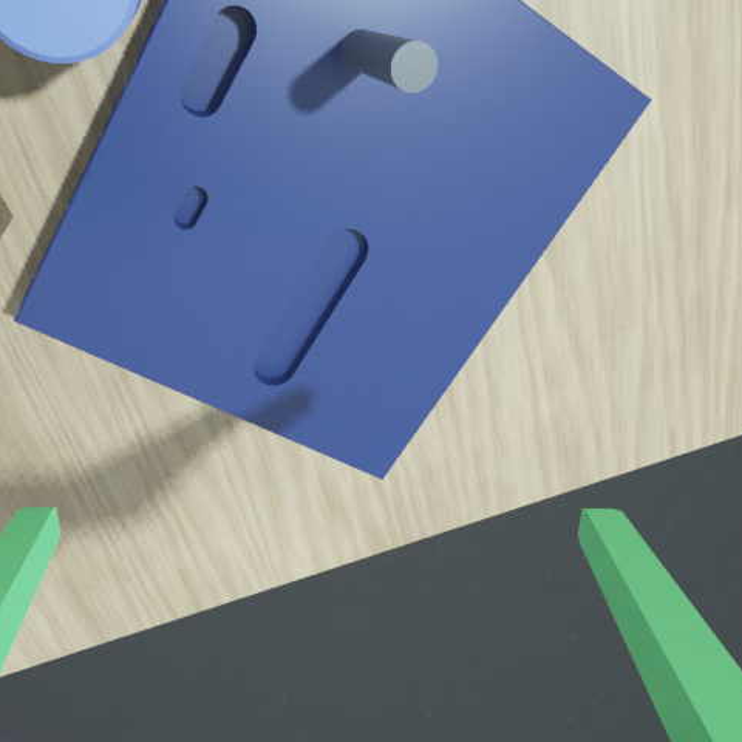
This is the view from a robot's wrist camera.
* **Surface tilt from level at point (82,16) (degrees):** 0 deg
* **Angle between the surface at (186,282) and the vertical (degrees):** 90 deg
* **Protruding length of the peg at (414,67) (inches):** 2 in
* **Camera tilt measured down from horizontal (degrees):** 60 deg
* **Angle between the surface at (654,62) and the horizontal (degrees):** 0 deg
